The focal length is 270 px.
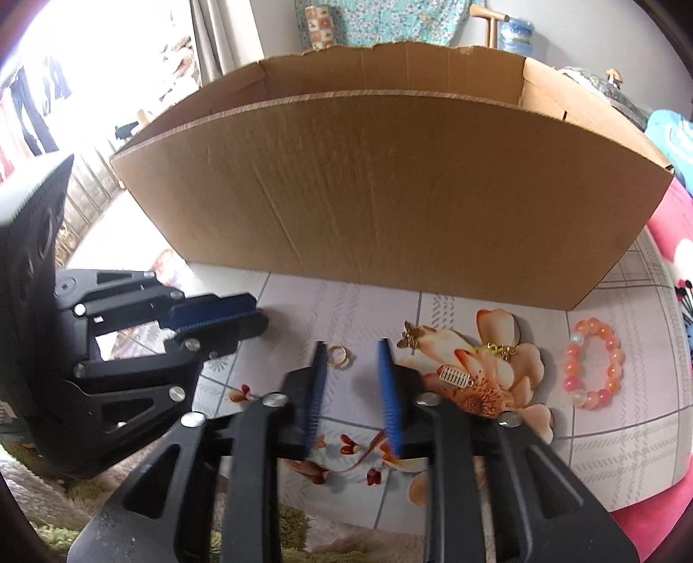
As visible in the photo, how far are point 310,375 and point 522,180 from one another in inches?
3.92

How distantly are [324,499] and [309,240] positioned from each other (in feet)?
0.421

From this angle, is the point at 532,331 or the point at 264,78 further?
the point at 264,78

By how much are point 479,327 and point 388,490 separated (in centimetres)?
9.6

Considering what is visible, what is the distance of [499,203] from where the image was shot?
8.1cm

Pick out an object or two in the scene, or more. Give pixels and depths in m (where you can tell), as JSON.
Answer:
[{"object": "cardboard box", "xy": [390, 195], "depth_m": 0.093}, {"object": "butterfly charm", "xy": [412, 338], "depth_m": 0.136}, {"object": "pink bead bracelet", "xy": [594, 364]}, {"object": "gold bar pendant", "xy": [455, 377], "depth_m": 0.120}]

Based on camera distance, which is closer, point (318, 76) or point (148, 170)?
point (148, 170)

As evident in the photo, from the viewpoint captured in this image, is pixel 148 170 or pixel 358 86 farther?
pixel 358 86

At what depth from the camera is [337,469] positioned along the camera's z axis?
10.3cm

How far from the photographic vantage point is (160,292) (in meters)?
0.119

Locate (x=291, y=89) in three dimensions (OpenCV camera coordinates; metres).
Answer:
(-0.071, -0.222, 0.238)

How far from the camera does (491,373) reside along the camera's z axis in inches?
4.64

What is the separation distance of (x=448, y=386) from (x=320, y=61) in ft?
1.009

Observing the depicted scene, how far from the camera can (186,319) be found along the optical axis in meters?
0.121

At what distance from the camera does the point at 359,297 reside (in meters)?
0.153

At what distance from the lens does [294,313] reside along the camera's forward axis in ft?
0.503

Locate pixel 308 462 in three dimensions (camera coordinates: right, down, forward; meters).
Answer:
(-0.022, 0.085, 0.106)

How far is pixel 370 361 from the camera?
0.132 meters
